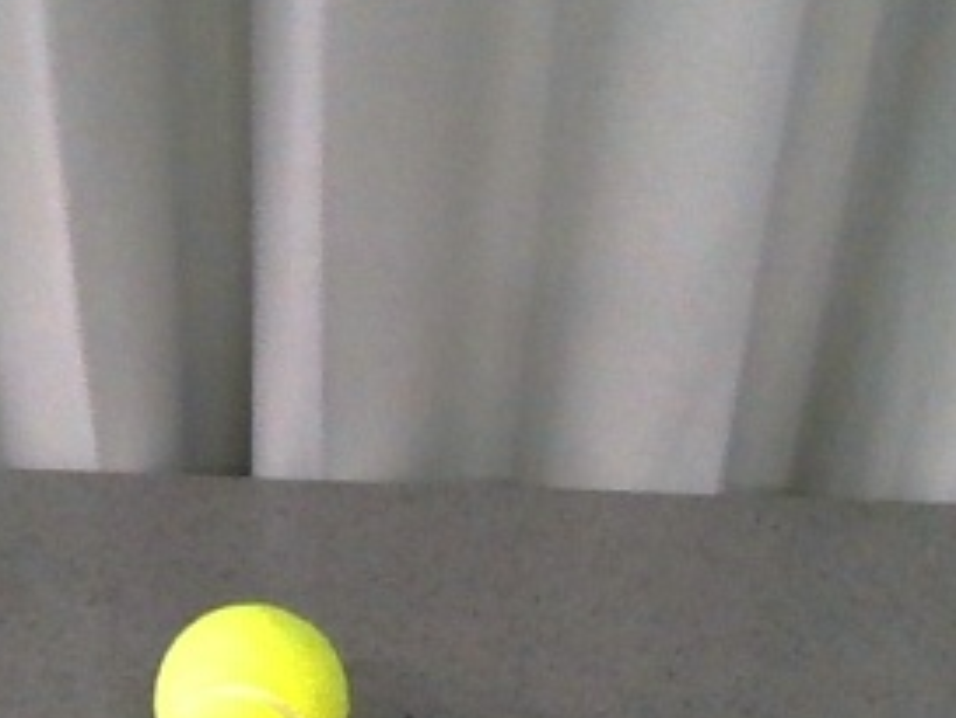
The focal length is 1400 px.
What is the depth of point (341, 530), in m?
0.65
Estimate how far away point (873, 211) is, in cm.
65.1
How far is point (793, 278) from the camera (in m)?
0.66
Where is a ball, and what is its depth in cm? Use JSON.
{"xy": [253, 691], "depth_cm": 46.1}
